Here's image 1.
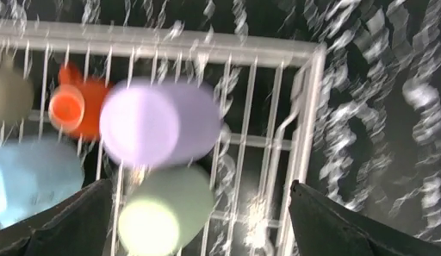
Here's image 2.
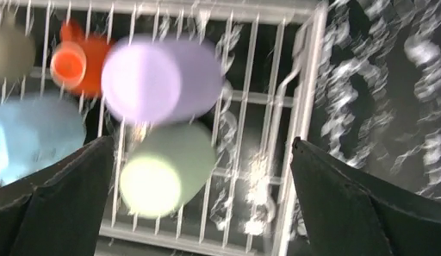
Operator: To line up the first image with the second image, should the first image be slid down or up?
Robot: up
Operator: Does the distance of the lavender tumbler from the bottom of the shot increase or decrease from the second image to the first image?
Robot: decrease
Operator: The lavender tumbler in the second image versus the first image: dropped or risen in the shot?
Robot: risen
